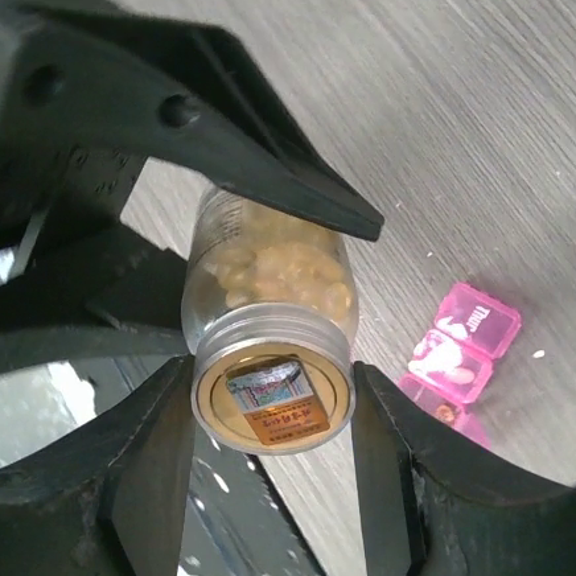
**With the gripper opened to 0.03 m, will the pill bottle at (x=270, y=295) fit between the fingers?**
No

